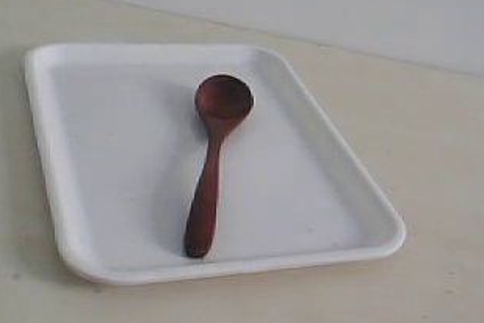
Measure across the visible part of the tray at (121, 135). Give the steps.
Physical size ≈ 19.6 cm
Opposite edges: (43, 169), (341, 138)
Size in the image = √((341 − 43)² + (169 − 138)²) = 300 px
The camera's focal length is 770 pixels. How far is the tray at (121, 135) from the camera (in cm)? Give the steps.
Depth = focal length × physical size ÷ size in the image = 770 × 19.6 ÷ 300 = 50.3 cm
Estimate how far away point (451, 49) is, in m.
0.660
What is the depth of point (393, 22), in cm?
65.2
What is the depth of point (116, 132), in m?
0.497
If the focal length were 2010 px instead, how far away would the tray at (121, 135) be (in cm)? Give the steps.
Depth = focal length × physical size ÷ size in the image = 2010 × 19.6 ÷ 300 = 131.3 cm
